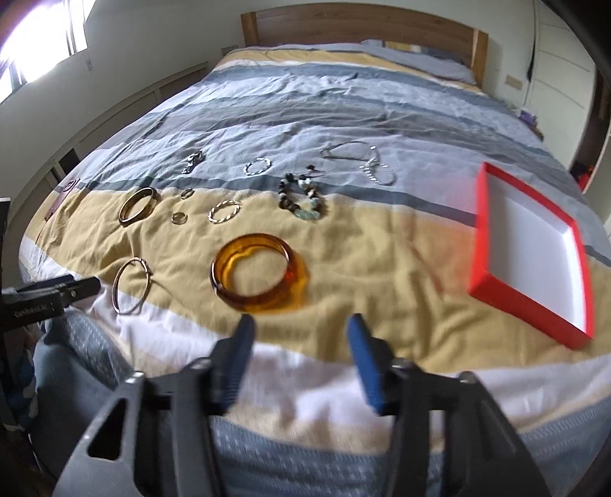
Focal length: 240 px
Pixel (173, 214) — depth (mm)? Tell me briefly. Roughly 261 mm from the viewpoint.
I need to know: is pixel (154, 129) nearer the camera than pixel (146, 332) is? No.
Need the closer of pixel (267, 176) and pixel (289, 216) to the camera. Tell me briefly. Pixel (289, 216) is nearer the lens.
Estimate how far from the lens pixel (428, 215) is. (Unit: mm) Tell me briefly. I'd say 236 mm.
